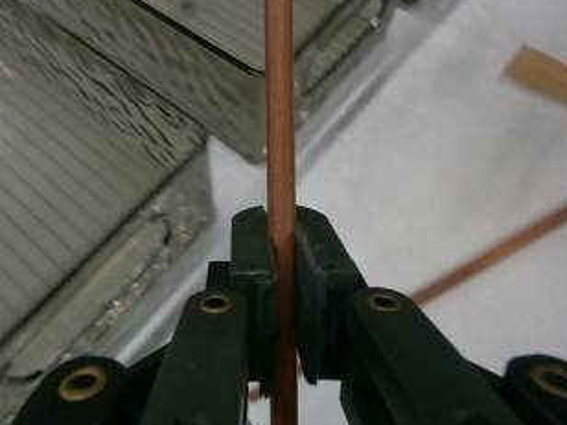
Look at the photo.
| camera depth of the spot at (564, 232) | 23.9 centimeters |
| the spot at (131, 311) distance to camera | 19.7 centimeters |
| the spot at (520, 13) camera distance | 31.3 centimeters |
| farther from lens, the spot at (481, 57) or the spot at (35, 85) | the spot at (481, 57) |
